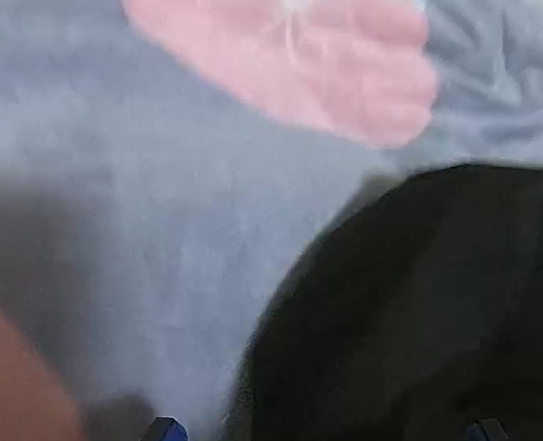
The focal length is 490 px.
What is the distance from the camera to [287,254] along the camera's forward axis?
176 mm

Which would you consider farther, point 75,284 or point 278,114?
point 278,114

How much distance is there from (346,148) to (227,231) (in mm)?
80

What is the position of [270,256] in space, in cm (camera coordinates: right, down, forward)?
(0.0, 1.2, 17.1)

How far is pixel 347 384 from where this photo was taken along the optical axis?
0.140 m

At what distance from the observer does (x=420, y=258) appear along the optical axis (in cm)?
16.6

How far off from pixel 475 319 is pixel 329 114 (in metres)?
0.115

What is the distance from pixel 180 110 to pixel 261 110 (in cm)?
3.8

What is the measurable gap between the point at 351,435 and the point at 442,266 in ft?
0.226

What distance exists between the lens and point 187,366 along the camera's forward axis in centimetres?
13.8

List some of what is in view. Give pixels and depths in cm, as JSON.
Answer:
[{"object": "grey blanket", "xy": [102, 166], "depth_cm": 15.3}, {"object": "black garment", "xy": [444, 349], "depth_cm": 15.4}]

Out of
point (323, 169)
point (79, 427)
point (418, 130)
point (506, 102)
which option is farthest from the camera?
point (506, 102)

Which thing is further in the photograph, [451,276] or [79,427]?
[451,276]

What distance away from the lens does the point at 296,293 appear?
0.167 m

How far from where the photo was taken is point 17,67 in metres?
0.151

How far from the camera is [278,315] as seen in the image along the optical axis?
6.34 inches

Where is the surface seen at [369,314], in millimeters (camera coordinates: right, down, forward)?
(31, 30, 154)

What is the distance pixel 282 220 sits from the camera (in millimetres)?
181
